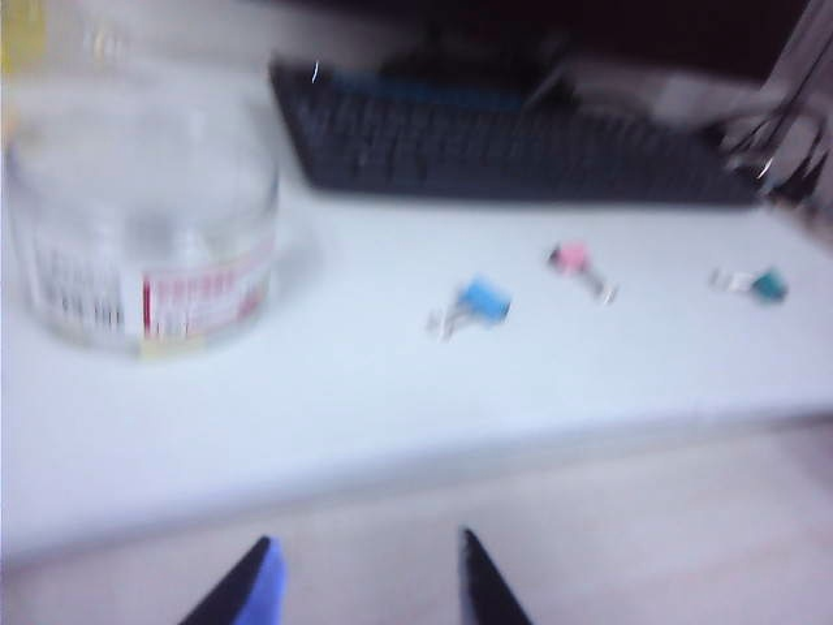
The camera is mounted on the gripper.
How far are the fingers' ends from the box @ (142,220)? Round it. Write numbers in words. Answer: Six inches
